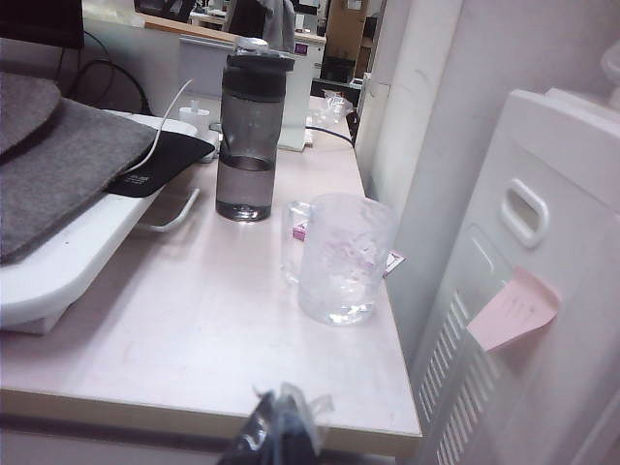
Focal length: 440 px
Prompt: The white tray at x=60, y=266 — left of the gripper or not? Reply YES or NO.
Response: YES

Prompt: The dark grey flask at x=249, y=136 — left of the gripper or not? Reply YES or NO.
Response: YES

Prompt: Suppose you drive the end effector forward by 80 cm. Would you still come up short of the dark grey flask at x=249, y=136? Reply YES or NO.
Response: NO

Prompt: Approach-axis distance from fingertips to the white tray at x=60, y=266, please. I need it in cm. No need to be exact. Digits only.
Response: 20

